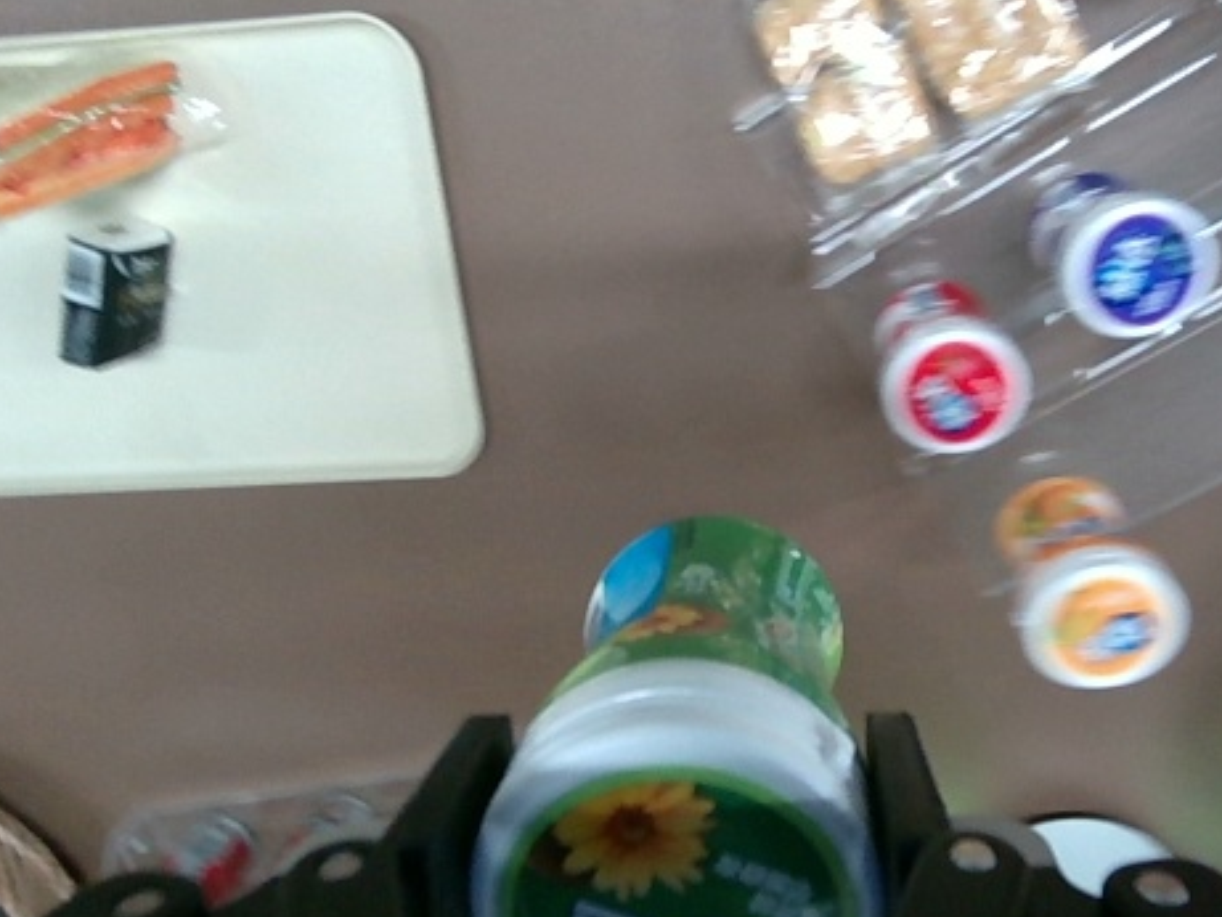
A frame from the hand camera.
<question>Could you tell me how long the small black box seen at <115, 261> is in the real world, in inches?</question>
<answer>3</answer>
<question>In this picture, how far from the camera is the small black box seen at <115, 261>, in inches?</question>
<answer>21</answer>
